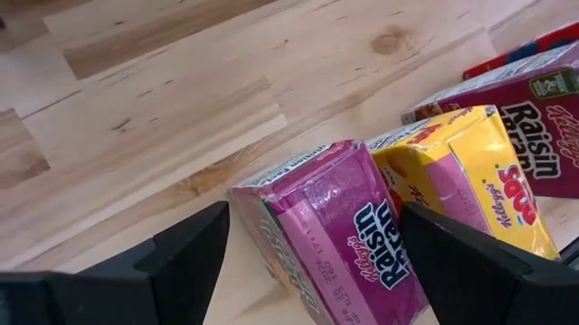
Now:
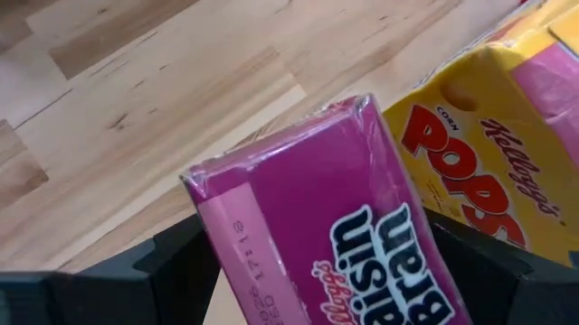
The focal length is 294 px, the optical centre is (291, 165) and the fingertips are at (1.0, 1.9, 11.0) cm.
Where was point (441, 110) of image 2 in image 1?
[386, 170]
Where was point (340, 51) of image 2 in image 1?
[319, 91]
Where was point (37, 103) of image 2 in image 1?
[46, 98]
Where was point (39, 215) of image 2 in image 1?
[38, 199]
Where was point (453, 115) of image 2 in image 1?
[393, 175]
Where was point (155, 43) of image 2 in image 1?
[163, 60]
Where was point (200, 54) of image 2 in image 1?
[203, 75]
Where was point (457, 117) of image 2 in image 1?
[395, 177]
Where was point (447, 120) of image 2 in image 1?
[389, 177]
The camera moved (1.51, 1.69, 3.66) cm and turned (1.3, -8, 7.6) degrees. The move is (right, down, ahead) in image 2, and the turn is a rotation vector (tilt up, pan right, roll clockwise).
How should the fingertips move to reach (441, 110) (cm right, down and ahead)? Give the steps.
In image 1: (386, 170)
Lens distortion: small
Corrected for the turn = (386, 170) rotated by (-1.3, 8, -7.6) degrees = (434, 161)
Shift in y = 161 - 110 = 51 px
Pixels from centre = 161 - 165 = -4 px
Depth = (focal length × move down - pixels from centre × move ahead) / shift = (294 × 1.69 - (-4) × 3.66) / 51 = (496.86 - (-14.64)) / 51 = 511.5 / 51 = 10.0 cm
Right of the camera = (x - centre x) × depth / focal length = (441 - 291) × 10.0 / 294 = 5.1 cm
Down from the camera = (y - centre y) × depth / focal length = (110 - 165) × 10.0 / 294 = -1.9 cm
Offset = (right, down, depth) - fingertips = (5.1, -1.9, 10.0) - (1.0, 1.9, 11.0) = (4.1, -3.8, -1.0) cm
Between the fingers? no
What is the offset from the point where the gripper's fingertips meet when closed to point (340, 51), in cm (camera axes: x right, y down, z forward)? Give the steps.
In image 1: (319, 91)
Lens distortion: small
Corrected for the turn = (319, 91) rotated by (-1.3, 8, -7.6) degrees = (351, 91)
Shift in y = 91 - 51 = 40 px
Pixels from centre = 91 - 165 = -74 px
Depth = (focal length × move down - pixels from centre × move ahead) / shift = (294 × 1.69 - (-74) × 3.66) / 40 = (496.86 - (-270.84)) / 40 = 767.7 / 40 = 19.2 cm
Right of the camera = (x - centre x) × depth / focal length = (340 - 291) × 19.2 / 294 = 3.2 cm
Down from the camera = (y - centre y) × depth / focal length = (51 - 165) × 19.2 / 294 = -7.4 cm
Offset = (right, down, depth) - fingertips = (3.2, -7.4, 19.2) - (1.0, 1.9, 11.0) = (2.2, -9.3, 8.2) cm
Between the fingers? no
